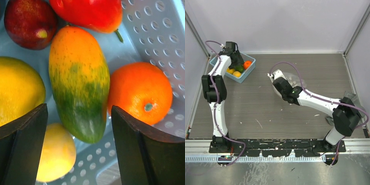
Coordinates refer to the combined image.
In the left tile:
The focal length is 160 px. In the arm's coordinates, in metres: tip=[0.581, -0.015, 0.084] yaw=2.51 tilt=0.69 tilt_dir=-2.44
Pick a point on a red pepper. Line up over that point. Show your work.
Red pepper: at (87, 9)
Going straight down, the gripper lands at: (79, 107)
Error right in the picture: about 0.006 m
Error up in the picture: about 0.086 m
Picture right, in the arm's axes = (cos(yaw), sin(yaw)) = (cos(2.51), sin(2.51)) = (-0.807, 0.590)
Picture up, in the arm's axes = (-sin(yaw), cos(yaw)) = (-0.590, -0.807)
Move = error right * picture right + error up * picture up = 0.006 * (-0.807, 0.590) + 0.086 * (-0.590, -0.807) = (-0.056, -0.066) m
Target = tip + move = (0.581, -0.015) + (-0.056, -0.066) = (0.525, -0.081) m
Distance to move = sqrt((-0.056)^2 + (-0.066)^2) = 0.087 m
Lined up to begin with (within 0.02 m)? 0.087 >= 0.02, so no
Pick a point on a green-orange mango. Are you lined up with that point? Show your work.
Green-orange mango: at (79, 83)
Going straight down, the gripper lands at: (79, 107)
Error right in the picture: about -0.002 m
Error up in the picture: about 0.026 m
Picture right, in the arm's axes = (cos(yaw), sin(yaw)) = (cos(2.51), sin(2.51)) = (-0.807, 0.590)
Picture up, in the arm's axes = (-sin(yaw), cos(yaw)) = (-0.590, -0.807)
Move = error right * picture right + error up * picture up = -0.002 * (-0.807, 0.590) + 0.026 * (-0.590, -0.807) = (-0.014, -0.022) m
Target = tip + move = (0.581, -0.015) + (-0.014, -0.022) = (0.567, -0.037) m
Distance to move = sqrt((-0.014)^2 + (-0.022)^2) = 0.026 m
Lined up (within 0.02 m)? 0.026 >= 0.02, so no
